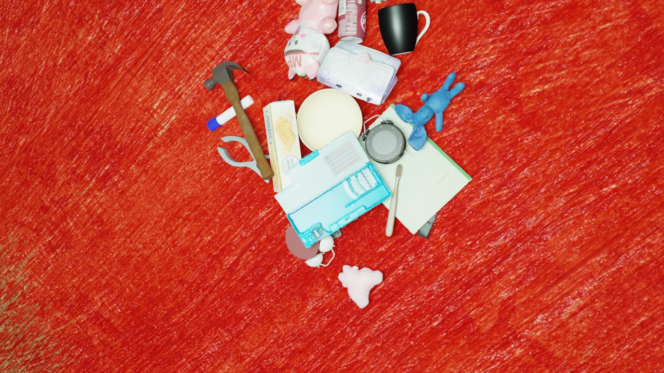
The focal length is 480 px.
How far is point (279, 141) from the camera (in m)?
1.08
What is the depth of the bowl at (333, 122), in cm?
110.4
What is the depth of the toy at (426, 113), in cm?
105.3
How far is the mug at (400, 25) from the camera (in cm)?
106.3
